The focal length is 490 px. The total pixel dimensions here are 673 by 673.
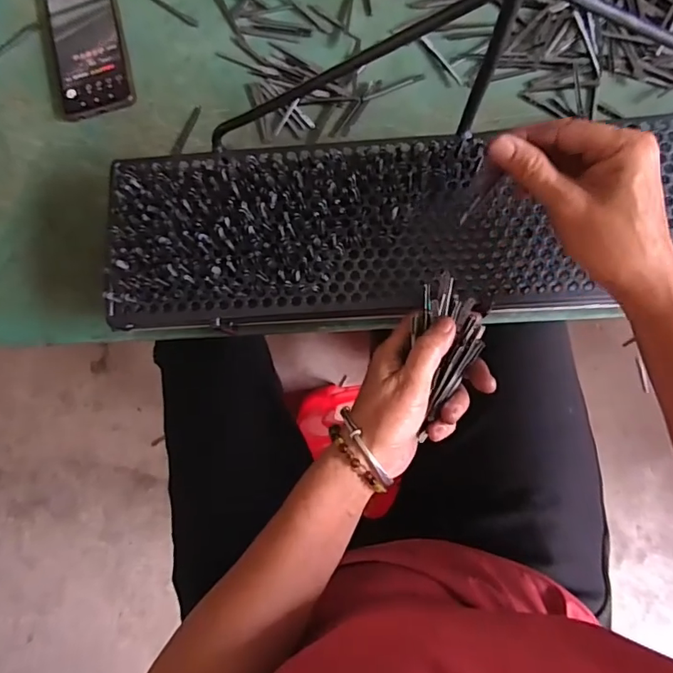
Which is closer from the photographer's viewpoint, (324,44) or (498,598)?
(498,598)

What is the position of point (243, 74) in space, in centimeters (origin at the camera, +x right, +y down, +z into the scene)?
(-9.5, -26.9, 47.8)

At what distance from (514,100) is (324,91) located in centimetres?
18.5

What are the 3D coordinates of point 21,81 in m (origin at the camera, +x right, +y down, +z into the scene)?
(-0.333, -0.271, 0.495)

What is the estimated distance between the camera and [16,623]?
3.611 ft

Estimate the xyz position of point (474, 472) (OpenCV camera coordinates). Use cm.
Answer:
(13.0, 12.6, 47.0)

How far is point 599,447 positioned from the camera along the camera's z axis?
3.468ft

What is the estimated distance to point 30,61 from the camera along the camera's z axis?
0.498 meters

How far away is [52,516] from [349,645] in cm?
109.7

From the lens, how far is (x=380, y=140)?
0.459 metres

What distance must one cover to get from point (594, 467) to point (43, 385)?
43.06 inches

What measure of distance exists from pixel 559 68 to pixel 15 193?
0.551 m

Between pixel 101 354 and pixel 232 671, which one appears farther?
pixel 101 354

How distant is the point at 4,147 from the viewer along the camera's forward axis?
1.615 ft

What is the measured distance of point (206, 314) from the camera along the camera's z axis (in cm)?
39.2

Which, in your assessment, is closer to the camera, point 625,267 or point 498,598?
point 625,267

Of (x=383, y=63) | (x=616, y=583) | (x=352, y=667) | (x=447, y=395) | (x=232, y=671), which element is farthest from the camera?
(x=616, y=583)

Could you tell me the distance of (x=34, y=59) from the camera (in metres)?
0.497

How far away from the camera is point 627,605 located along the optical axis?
3.318ft

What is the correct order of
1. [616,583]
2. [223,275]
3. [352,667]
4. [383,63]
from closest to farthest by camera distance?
[352,667]
[223,275]
[383,63]
[616,583]

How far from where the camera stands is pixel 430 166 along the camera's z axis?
15.00 inches

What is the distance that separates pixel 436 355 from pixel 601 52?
354 millimetres

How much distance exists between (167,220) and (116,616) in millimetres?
1029
